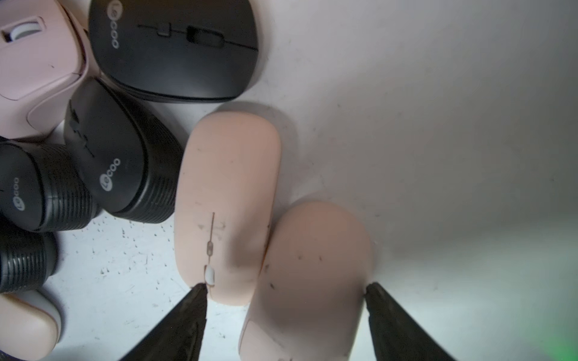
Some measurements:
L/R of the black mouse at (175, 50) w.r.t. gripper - Left
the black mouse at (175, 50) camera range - 3.9 inches
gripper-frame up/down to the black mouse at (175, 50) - 3.8 inches up
